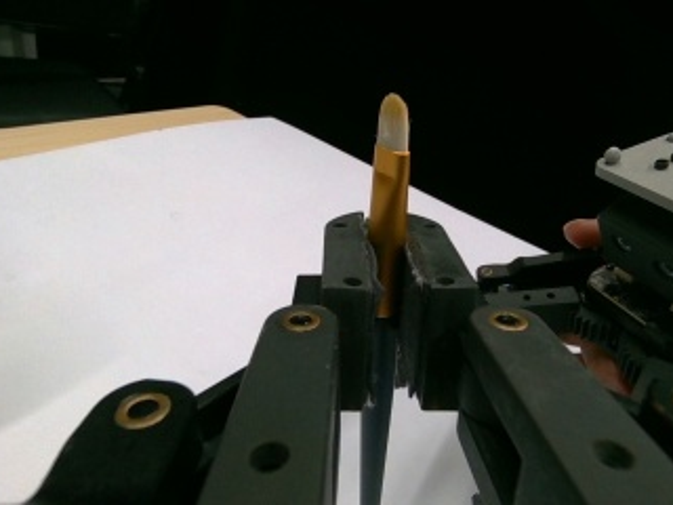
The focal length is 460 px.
**Depth estimate for the spot at x=97, y=318, please. No need to be exact.**
Its depth is about 277 mm.

**Depth estimate for the spot at x=415, y=310, please. No need to be exact.**
Its depth is about 86 mm.

**Depth estimate for the spot at x=1, y=184, please. No need to be exact.**
Its depth is about 360 mm.

**Depth estimate for the spot at x=135, y=337, please. No need to be exact.**
Its depth is about 272 mm.

**Depth estimate for the spot at x=444, y=217, please. No need to be exact.**
Its depth is about 527 mm.

**Depth estimate for the spot at x=152, y=365, please. No need to be exact.**
Its depth is about 260 mm.

**What distance separates the spot at x=85, y=442 from the camera? No need to be exact.**
The spot at x=85, y=442 sits about 54 mm away.

**The spot at x=1, y=184 and the spot at x=135, y=337: distance? No need to be exact.**
Straight line: 197 mm.

